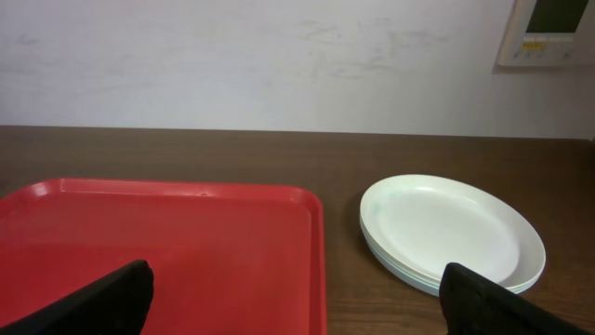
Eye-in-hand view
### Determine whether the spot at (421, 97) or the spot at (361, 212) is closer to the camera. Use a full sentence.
Of the spot at (421, 97) and the spot at (361, 212), the shallower in depth is the spot at (361, 212).

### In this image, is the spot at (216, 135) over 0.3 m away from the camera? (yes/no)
Yes

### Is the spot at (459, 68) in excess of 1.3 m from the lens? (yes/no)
No

